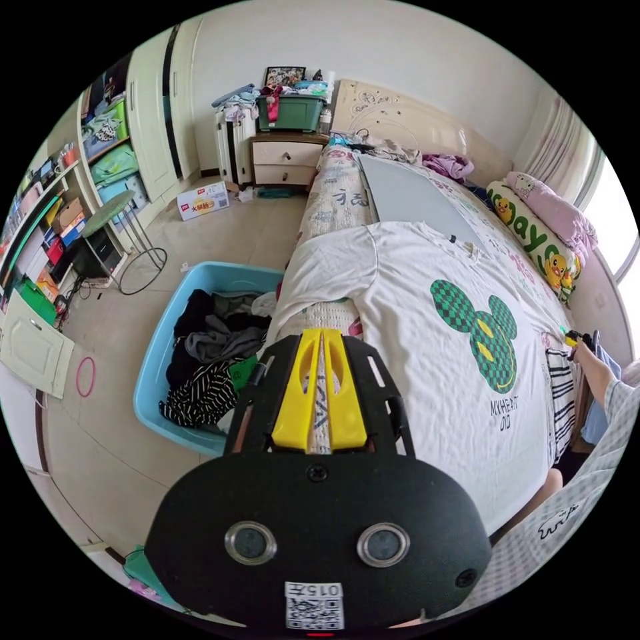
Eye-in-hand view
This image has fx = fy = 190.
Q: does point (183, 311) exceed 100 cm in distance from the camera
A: nope
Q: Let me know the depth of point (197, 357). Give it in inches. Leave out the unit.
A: 17.5
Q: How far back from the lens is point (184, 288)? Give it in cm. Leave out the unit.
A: 49.4
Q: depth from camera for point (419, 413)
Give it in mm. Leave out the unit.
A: 202
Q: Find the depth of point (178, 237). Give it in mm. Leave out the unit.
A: 960
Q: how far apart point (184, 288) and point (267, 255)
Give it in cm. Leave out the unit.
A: 53.7
